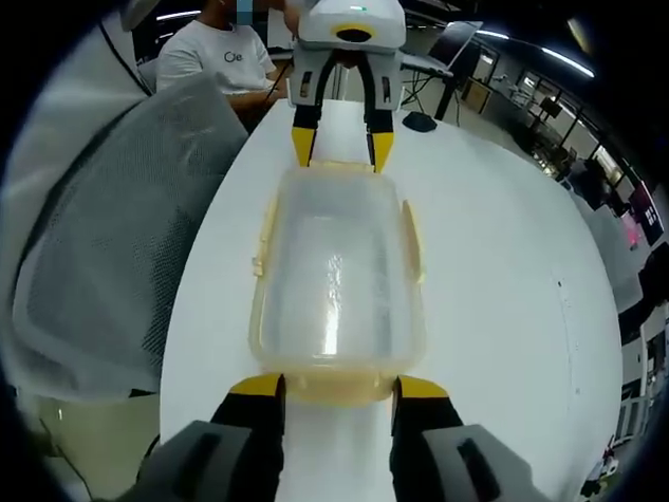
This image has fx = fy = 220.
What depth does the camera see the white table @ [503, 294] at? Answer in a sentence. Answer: The white table @ [503, 294] sits 22.9 centimetres from the camera.
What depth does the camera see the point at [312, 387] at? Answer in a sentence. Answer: The point at [312, 387] sits 10.3 centimetres from the camera.
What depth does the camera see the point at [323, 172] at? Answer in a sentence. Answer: The point at [323, 172] sits 21.3 centimetres from the camera.
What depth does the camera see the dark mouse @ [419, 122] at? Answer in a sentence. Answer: The dark mouse @ [419, 122] sits 42.0 centimetres from the camera.
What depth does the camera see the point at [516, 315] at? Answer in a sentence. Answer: The point at [516, 315] sits 21.4 centimetres from the camera.
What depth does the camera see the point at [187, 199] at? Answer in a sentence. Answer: The point at [187, 199] sits 24.9 centimetres from the camera.
